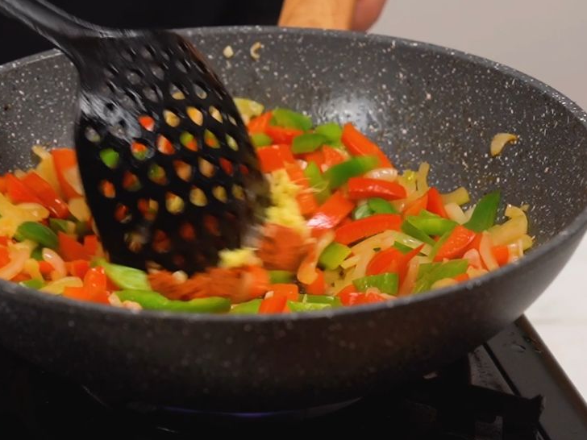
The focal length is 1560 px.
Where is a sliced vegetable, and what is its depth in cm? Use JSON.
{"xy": [367, 227], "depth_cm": 67.8}
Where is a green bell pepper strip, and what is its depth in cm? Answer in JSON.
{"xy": [201, 305], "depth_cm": 60.3}
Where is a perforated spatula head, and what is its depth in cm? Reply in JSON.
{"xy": [164, 152], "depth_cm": 63.2}
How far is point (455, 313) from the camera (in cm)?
53.4
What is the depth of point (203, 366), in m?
0.527
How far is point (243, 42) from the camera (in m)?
0.757
